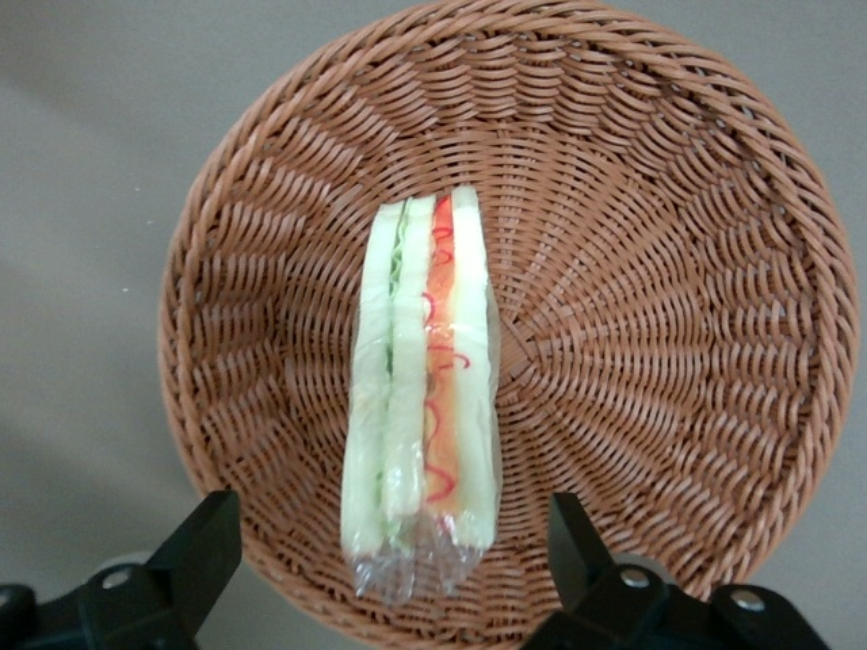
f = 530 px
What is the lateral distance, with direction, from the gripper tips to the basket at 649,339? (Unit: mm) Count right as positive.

+117

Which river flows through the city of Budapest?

The Danube flows through Budapest.

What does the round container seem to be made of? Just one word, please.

Wicker

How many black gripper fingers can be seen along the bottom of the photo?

There are two black gripper fingers.

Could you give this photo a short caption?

Wrapped sandwich in a wicker basket

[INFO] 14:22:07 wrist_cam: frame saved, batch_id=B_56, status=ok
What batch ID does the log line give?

B_56

